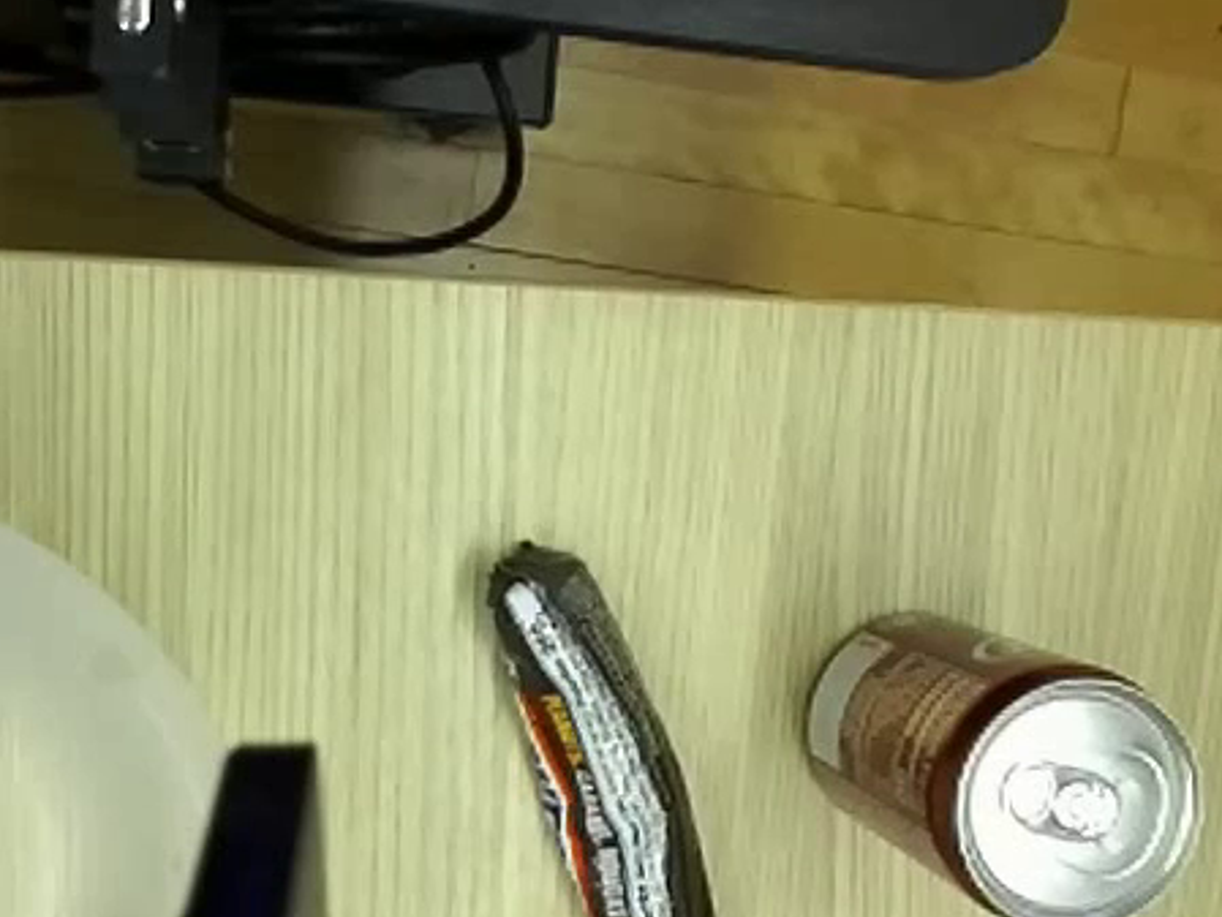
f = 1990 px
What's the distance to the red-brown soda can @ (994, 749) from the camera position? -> The camera is 40.9 centimeters from the red-brown soda can @ (994, 749).
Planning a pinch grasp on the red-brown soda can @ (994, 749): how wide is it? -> Best guess: 5.1 centimeters.
